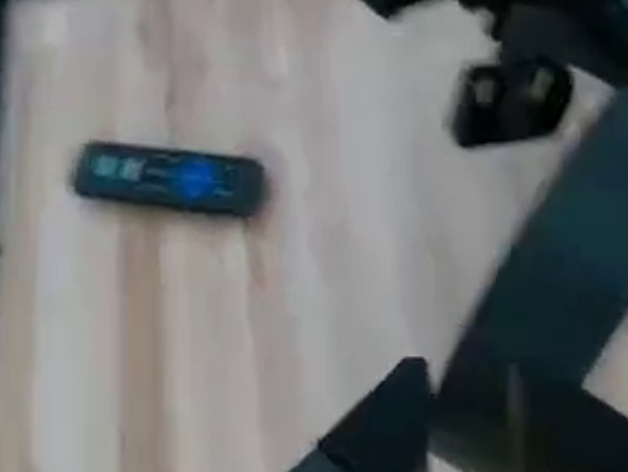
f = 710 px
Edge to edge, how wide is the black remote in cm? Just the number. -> 3.8
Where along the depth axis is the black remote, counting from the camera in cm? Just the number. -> 46.5
